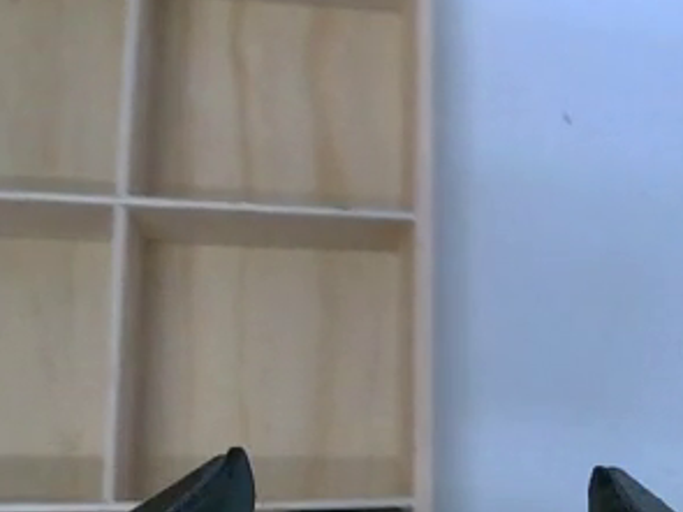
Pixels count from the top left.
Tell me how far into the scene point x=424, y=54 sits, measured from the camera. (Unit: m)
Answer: Depth: 0.368 meters.
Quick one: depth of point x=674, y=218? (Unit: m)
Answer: About 0.407 meters.
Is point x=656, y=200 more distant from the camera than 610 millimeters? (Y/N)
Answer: N
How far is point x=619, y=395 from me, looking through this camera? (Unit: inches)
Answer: 15.2 inches, roughly.
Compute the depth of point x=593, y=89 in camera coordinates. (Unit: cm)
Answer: 42.0 centimeters or so.
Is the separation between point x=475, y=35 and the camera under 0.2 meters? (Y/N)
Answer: N
